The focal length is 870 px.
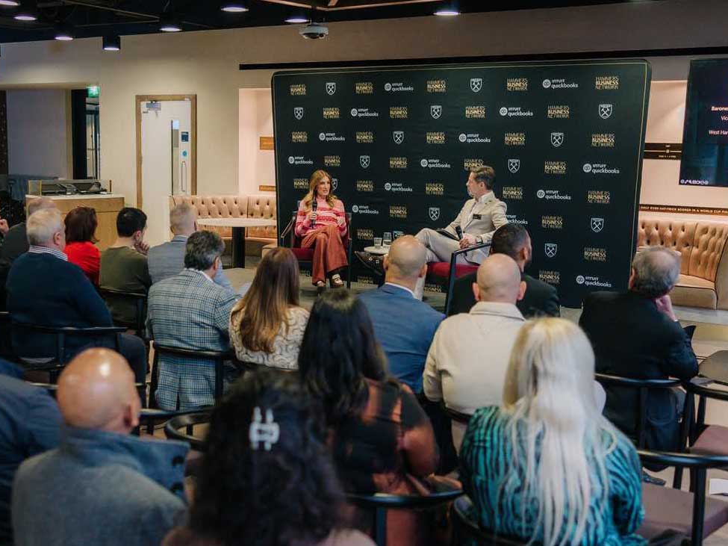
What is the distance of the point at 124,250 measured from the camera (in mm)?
5140

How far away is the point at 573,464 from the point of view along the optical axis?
200cm

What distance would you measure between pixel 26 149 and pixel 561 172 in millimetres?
11670

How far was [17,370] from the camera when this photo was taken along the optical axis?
2644 mm

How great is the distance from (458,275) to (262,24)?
18.6 feet

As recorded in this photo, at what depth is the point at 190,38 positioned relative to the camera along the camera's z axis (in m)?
12.3

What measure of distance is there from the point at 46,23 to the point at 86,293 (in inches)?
413

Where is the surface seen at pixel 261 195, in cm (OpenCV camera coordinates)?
(-142, -108, 1200)

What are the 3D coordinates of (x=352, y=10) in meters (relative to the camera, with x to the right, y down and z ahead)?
(-0.15, -3.28, 10.82)

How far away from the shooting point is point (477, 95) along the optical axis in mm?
9129

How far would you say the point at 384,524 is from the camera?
232 cm

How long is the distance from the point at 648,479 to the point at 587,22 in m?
6.67

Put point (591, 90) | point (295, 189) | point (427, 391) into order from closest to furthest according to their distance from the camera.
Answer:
point (427, 391) < point (591, 90) < point (295, 189)

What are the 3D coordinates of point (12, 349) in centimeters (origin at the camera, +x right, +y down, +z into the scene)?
(-177, 39, 429)

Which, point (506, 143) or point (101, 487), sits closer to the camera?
point (101, 487)

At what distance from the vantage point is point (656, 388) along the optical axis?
3.61 metres

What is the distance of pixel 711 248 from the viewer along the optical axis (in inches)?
317

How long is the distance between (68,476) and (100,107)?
12.7 m

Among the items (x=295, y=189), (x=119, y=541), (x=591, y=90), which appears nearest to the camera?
(x=119, y=541)

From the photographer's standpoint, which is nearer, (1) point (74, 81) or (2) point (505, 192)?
(2) point (505, 192)

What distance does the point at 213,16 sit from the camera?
11.9 metres

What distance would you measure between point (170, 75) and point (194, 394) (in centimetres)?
967

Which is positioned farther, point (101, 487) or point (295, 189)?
point (295, 189)
